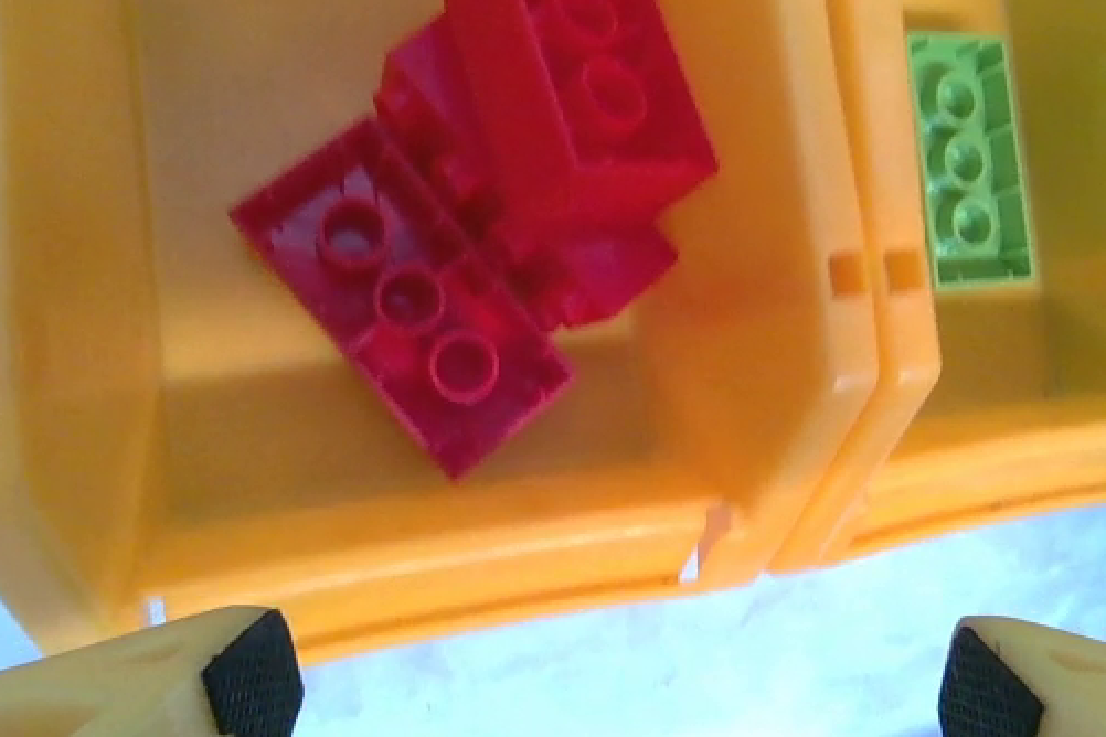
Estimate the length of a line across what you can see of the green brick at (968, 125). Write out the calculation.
Physical size ~ 6.5 cm
Opposite edges: (959, 36), (985, 286)
Apparent size = sqrt((985 - 959)**2 + (286 - 36)**2) = 251 px
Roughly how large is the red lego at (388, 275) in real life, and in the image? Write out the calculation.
Physical size ~ 6.3 cm
Opposite edges: (299, 164), (513, 431)
Apparent size = sqrt((513 - 299)**2 + (431 - 164)**2) = 342 px
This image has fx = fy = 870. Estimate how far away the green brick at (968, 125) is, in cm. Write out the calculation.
Distance = focal length * physical size / apparent size = 870 * 6.5 / 251 = 22.5 cm
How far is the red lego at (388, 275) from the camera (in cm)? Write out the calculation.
Distance = focal length * physical size / apparent size = 870 * 6.3 / 342 = 16.0 cm
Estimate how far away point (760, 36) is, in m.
0.137
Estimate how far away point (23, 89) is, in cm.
10.3
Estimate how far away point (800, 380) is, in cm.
13.6
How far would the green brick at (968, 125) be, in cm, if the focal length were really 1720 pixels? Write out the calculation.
Distance = focal length * physical size / apparent size = 1720 * 6.5 / 251 = 44.5 cm
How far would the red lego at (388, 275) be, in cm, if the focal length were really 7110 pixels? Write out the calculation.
Distance = focal length * physical size / apparent size = 7110 * 6.3 / 342 = 131.0 cm
